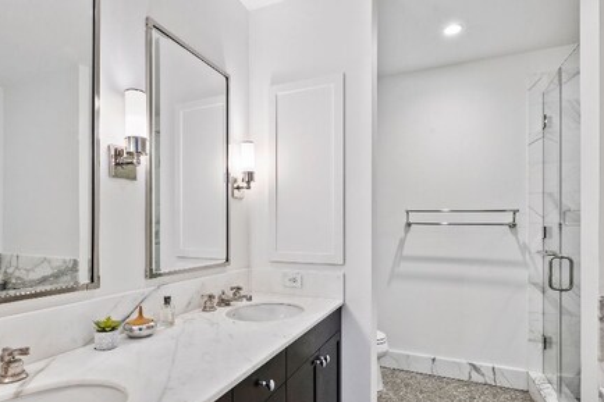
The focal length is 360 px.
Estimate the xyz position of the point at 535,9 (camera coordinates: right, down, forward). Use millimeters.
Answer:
(1381, -1134, 2344)

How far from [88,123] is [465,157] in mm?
2655

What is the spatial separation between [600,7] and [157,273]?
210cm

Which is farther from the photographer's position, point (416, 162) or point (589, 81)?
point (416, 162)

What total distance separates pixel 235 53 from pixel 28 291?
1.68 meters

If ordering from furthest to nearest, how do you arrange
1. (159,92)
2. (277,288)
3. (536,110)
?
(536,110)
(277,288)
(159,92)

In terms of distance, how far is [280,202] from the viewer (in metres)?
2.12

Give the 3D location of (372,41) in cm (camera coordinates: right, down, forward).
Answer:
(37, -84, 202)

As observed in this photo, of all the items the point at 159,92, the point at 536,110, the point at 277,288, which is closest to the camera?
the point at 159,92

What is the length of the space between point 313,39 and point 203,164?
98 centimetres

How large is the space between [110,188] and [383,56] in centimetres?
236

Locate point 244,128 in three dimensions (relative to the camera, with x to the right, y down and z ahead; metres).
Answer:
(-0.36, -0.43, 2.20)

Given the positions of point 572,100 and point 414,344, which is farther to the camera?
point 414,344

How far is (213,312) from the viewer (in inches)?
64.3

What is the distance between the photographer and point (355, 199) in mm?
1966

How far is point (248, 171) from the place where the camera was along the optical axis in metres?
2.05

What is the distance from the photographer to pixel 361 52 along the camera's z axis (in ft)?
6.60

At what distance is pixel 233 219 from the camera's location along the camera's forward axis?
203 centimetres

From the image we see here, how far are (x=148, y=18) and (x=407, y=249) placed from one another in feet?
8.06

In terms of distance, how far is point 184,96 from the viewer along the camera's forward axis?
1.73 meters

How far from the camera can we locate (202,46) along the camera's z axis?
6.16ft

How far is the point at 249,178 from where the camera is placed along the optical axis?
6.73 feet
